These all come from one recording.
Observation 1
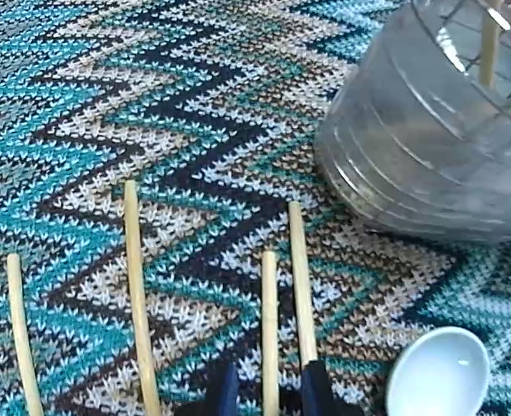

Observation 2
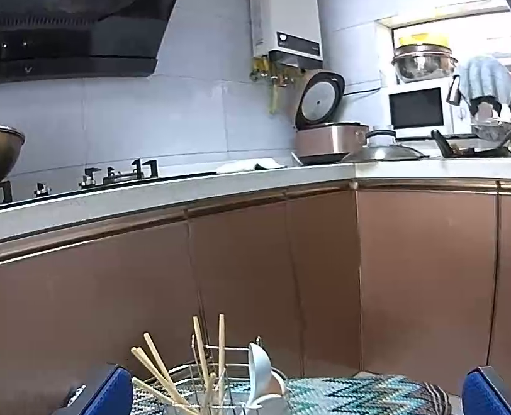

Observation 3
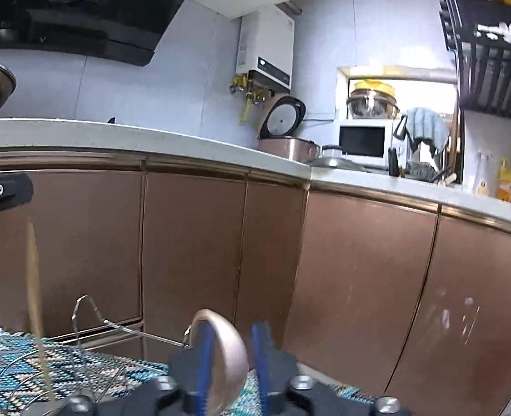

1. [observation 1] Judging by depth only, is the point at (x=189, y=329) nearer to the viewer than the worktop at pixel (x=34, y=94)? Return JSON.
{"value": true}
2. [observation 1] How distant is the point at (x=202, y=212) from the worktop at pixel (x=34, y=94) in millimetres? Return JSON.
{"value_mm": 111}
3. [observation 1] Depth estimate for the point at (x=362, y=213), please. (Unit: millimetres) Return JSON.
{"value_mm": 171}
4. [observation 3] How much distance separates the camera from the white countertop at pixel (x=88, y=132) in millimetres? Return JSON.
{"value_mm": 392}
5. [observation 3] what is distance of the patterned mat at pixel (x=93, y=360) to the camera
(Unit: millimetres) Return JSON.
{"value_mm": 290}
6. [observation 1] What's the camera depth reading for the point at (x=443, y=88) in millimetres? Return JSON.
{"value_mm": 104}
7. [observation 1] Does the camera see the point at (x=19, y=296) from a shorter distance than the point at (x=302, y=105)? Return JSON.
{"value": true}
